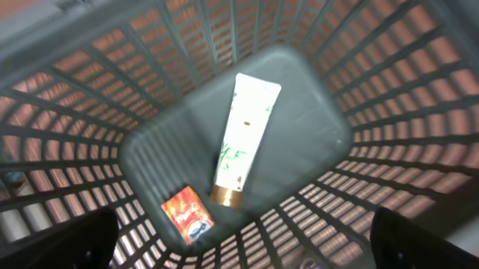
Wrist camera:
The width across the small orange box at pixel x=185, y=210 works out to 4.8 cm.
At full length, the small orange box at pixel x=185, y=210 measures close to 7.0 cm.
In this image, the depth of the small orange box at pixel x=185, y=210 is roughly 36.3 cm.
